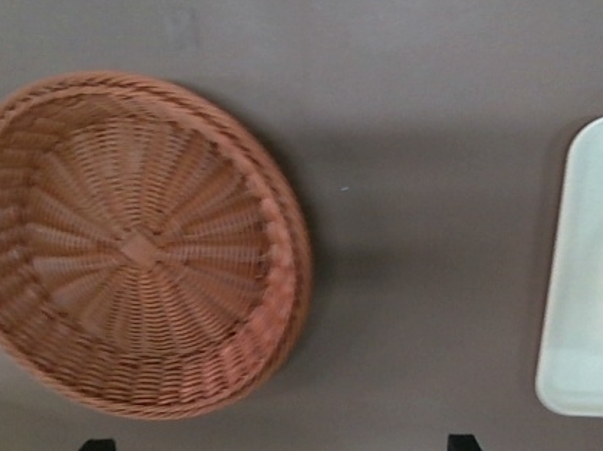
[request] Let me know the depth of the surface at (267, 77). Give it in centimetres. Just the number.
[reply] 44.2
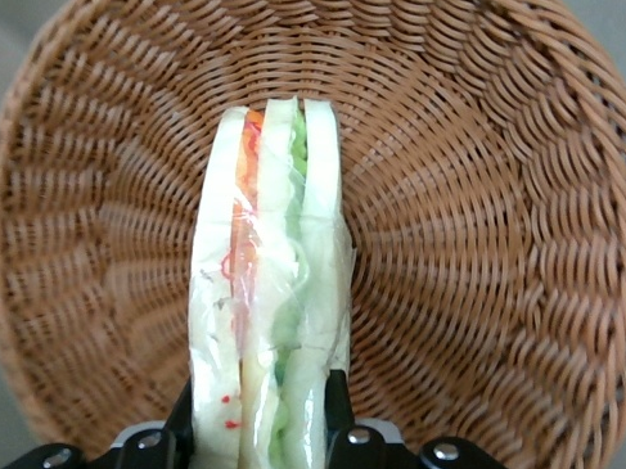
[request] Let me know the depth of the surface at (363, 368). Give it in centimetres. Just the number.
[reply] 24.8
